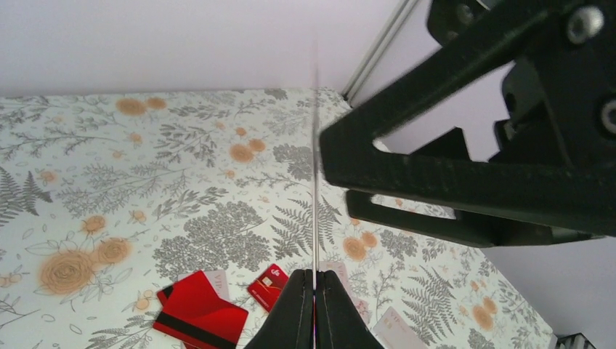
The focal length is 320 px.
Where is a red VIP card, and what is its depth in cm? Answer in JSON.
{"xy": [266, 287], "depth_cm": 38.6}
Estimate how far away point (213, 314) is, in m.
0.34
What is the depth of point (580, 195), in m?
0.06
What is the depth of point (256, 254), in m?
0.41
